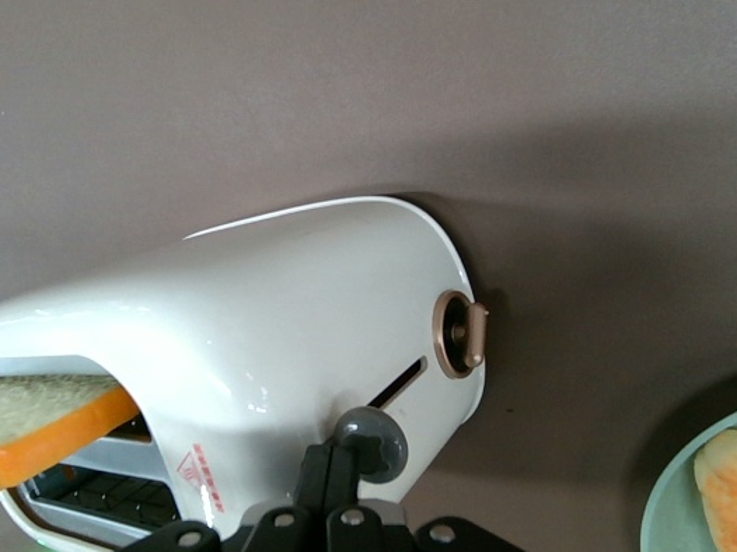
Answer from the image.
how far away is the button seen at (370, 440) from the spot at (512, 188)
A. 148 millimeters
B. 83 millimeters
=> A. 148 millimeters
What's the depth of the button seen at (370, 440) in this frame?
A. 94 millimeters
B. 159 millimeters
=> B. 159 millimeters
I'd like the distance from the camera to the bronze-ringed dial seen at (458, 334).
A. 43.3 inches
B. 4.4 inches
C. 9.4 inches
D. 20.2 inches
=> C. 9.4 inches
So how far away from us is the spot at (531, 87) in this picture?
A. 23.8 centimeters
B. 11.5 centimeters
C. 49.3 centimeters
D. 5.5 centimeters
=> A. 23.8 centimeters
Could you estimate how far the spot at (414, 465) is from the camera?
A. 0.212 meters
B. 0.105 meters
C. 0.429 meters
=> A. 0.212 meters
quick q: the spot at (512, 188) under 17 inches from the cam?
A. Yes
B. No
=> A. Yes
